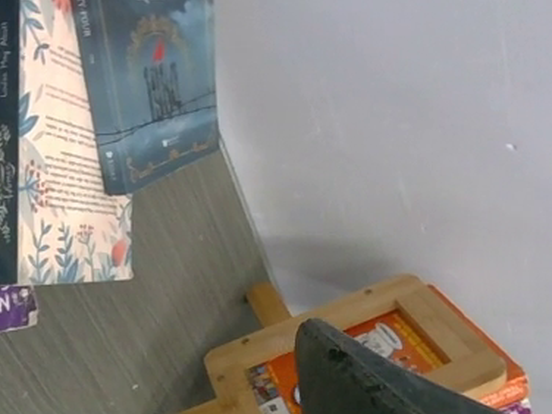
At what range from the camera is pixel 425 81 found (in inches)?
20.19

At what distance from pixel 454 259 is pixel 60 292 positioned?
1.164 feet

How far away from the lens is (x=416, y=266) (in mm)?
628

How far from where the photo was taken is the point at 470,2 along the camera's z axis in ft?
1.528

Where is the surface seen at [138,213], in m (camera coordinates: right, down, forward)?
(-0.109, 0.005, 0.494)

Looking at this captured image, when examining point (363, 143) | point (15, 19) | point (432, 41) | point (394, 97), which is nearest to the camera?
point (15, 19)

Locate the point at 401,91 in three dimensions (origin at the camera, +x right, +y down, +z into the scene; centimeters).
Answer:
(9.3, -8.8, 52.4)

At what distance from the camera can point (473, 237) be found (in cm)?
58.2

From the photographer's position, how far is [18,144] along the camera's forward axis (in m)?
0.326

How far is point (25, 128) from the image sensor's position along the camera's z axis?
33.1 cm

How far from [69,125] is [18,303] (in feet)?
0.367

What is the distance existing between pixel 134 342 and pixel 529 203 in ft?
1.077

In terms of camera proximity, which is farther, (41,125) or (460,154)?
(460,154)

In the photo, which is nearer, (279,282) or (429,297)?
(429,297)

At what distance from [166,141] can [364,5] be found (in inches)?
6.89

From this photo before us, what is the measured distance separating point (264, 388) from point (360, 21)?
11.60 inches

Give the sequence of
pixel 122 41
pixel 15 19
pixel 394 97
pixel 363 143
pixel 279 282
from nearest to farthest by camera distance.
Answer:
pixel 15 19, pixel 122 41, pixel 394 97, pixel 363 143, pixel 279 282

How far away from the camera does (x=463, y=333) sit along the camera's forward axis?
0.522m

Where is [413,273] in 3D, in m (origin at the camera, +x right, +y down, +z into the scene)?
(0.126, 0.064, 0.636)

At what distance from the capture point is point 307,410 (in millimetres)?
137

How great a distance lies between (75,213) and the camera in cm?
37.5

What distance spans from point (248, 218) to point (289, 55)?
17.2 cm
